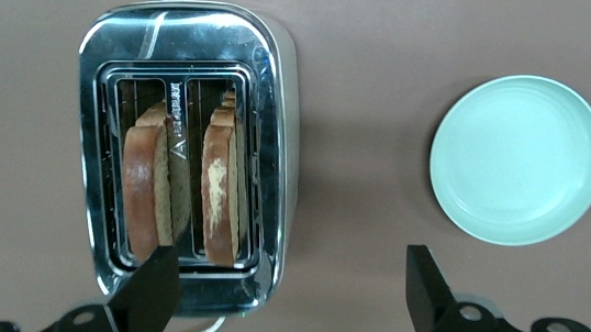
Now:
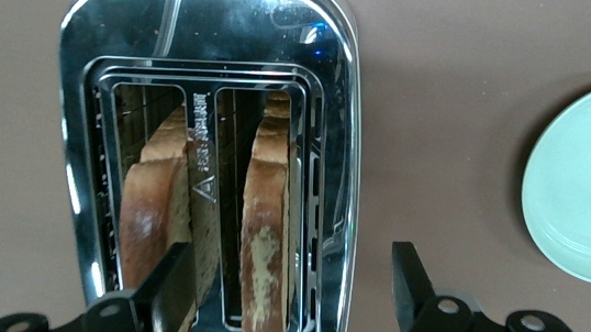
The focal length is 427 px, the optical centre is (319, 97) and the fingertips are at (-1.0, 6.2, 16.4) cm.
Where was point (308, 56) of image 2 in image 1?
[245, 55]
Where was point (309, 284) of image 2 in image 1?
[253, 220]
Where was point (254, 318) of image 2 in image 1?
[211, 220]
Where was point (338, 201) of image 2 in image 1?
[270, 154]
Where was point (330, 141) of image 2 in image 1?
[262, 111]
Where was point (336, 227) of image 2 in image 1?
[270, 172]
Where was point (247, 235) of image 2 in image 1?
[205, 165]
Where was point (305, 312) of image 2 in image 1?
[252, 243]
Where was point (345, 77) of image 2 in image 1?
[271, 69]
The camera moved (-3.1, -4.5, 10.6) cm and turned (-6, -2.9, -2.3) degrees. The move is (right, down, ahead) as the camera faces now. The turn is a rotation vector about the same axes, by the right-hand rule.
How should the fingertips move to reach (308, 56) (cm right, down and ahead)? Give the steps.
Match in image 1: (245, 55)
Lens distortion: small
With the camera's turn undone = (245, 55) rotated by (6, 2.9, 2.3) degrees = (269, 7)
Shift in y = 7 - 56 = -49 px
Pixels from centre = 7 - 97 = -90 px
Depth = (focal length × move down - pixels from centre × move ahead) / shift = (427 × (-4.5) - (-90) × 10.6) / (-49) = (-1921.5 - (-954)) / (-49) = -967.5 / (-49) = 19.7 cm
Right of the camera = (x - centre x) × depth / focal length = (308 - 319) × 19.7 / 427 = -0.5 cm
Down from the camera = (y - centre y) × depth / focal length = (56 - 97) × 19.7 / 427 = -1.9 cm
From the fingertips = (right, down, depth) - fingertips = (-0.5, -1.9, 19.7) - (-1.0, 6.2, 16.4) = (0.5, -8.1, 3.3) cm
Between the fingers? no
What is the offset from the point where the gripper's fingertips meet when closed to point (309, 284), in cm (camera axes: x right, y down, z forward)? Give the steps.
Match in image 1: (253, 220)
Lens distortion: small
With the camera's turn undone = (253, 220) rotated by (6, 2.9, 2.3) degrees = (272, 170)
Shift in y = 170 - 284 = -114 px
Pixels from centre = 170 - 97 = 73 px
Depth = (focal length × move down - pixels from centre × move ahead) / shift = (427 × (-4.5) - 73 × 10.6) / (-114) = (-1921.5 - 773.8) / (-114) = -2695.3 / (-114) = 23.6 cm
Right of the camera = (x - centre x) × depth / focal length = (309 - 319) × 23.6 / 427 = -0.6 cm
Down from the camera = (y - centre y) × depth / focal length = (284 - 97) × 23.6 / 427 = 10.3 cm
From the fingertips = (right, down, depth) - fingertips = (-0.6, 10.3, 23.6) - (-1.0, 6.2, 16.4) = (0.4, 4.1, 7.2) cm
Between the fingers? no
